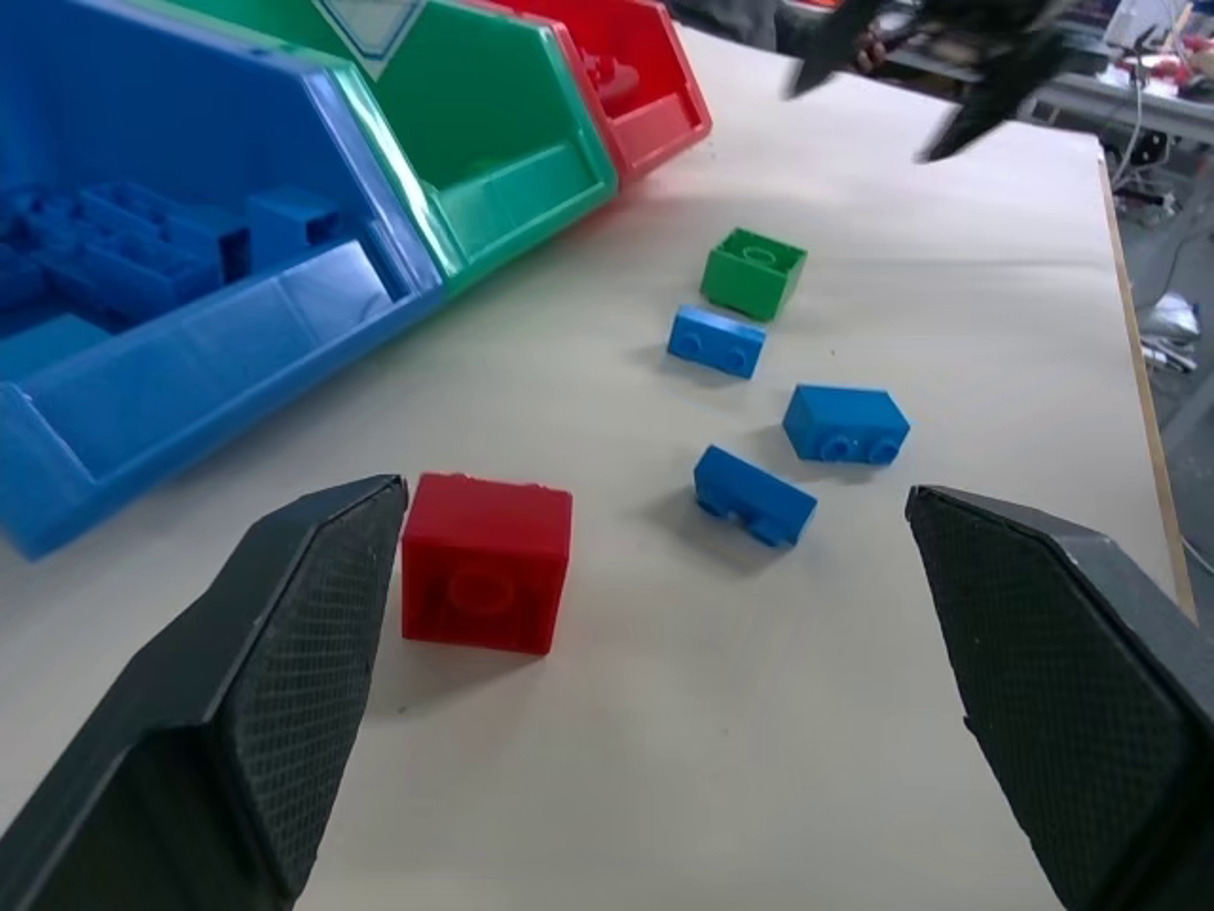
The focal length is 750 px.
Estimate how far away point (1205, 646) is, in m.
0.06
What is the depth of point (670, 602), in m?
0.17
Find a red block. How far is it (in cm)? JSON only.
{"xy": [484, 562], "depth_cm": 14.0}
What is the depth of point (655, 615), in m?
0.17
